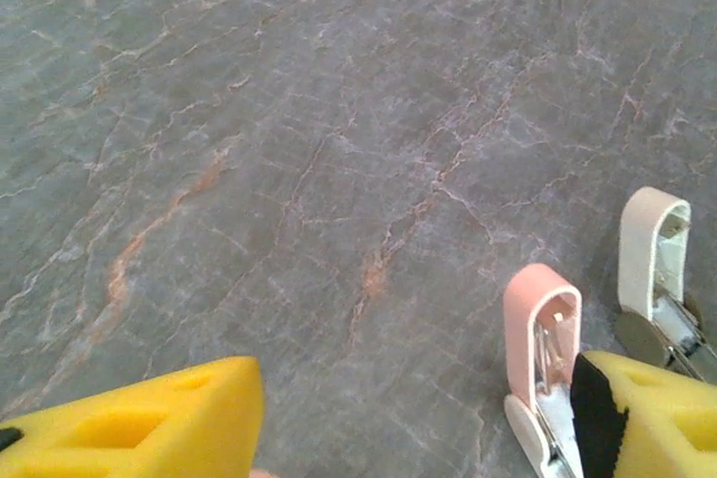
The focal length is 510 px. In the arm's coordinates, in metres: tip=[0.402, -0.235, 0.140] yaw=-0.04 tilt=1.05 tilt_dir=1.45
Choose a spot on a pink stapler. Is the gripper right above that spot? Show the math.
Pink stapler: at (540, 300)
Spot straight below the gripper: (378, 462)
Error right in the image: about 0.046 m
Error up in the image: about 0.039 m
Image right, in the arm's axes = (cos(yaw), sin(yaw)) = (cos(-0.04), sin(-0.04)) = (0.999, -0.040)
Image up, in the arm's axes = (-sin(yaw), cos(yaw)) = (0.040, 0.999)
Move = error right * image right + error up * image up = 0.046 * (0.999, -0.040) + 0.039 * (0.040, 0.999) = (0.048, 0.037) m
Target = tip + move = (0.402, -0.235) + (0.048, 0.037) = (0.450, -0.198) m
Length of the move = sqrt(0.048^2 + 0.037^2) = 0.061 m
Lined up (within 0.02 m)? 0.061 >= 0.02, so no
